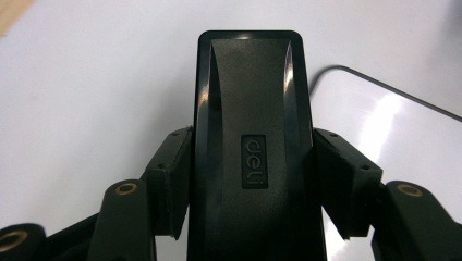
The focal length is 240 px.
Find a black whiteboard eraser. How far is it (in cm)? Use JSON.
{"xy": [251, 135], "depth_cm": 8.2}
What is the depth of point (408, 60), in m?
0.188
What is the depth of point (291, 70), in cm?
8.9
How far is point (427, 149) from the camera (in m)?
0.165
